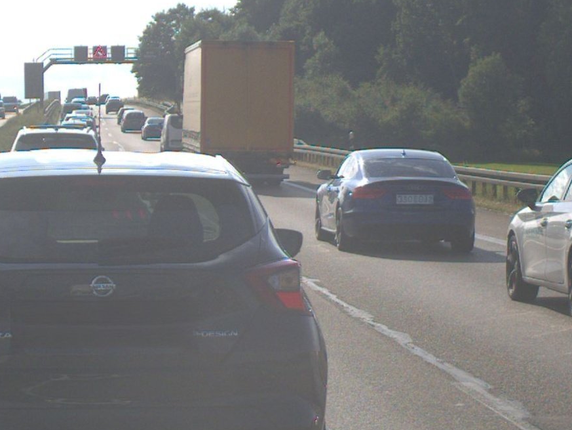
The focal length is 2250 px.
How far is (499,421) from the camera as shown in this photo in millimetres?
12432

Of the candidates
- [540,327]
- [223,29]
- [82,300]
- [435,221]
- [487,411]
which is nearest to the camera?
[82,300]

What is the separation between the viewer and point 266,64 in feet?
200

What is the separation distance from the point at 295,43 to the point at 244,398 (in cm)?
5285

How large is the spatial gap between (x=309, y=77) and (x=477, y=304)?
3997 cm

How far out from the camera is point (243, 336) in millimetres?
8331

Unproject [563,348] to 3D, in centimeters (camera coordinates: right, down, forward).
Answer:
(205, 98, 1677)

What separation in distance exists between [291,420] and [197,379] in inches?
14.6

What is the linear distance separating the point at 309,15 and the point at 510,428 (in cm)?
4929

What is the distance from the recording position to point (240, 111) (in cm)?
6091

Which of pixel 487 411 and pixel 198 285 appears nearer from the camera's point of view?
pixel 198 285

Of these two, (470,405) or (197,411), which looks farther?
(470,405)

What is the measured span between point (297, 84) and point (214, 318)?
5290cm

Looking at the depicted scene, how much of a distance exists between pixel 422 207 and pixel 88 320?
21474 millimetres

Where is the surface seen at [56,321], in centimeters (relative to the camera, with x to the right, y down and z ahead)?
(-82, 38, 807)

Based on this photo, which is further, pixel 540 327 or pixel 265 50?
pixel 265 50

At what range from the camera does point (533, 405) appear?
1308cm

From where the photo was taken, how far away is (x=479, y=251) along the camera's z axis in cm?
3028

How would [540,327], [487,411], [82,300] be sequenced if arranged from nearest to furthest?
1. [82,300]
2. [487,411]
3. [540,327]

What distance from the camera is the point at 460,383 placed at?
46.4 ft

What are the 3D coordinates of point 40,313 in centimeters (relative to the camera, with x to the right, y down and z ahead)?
(-89, 35, 813)

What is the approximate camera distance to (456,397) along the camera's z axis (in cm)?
1355

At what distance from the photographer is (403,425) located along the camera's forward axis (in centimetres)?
1219
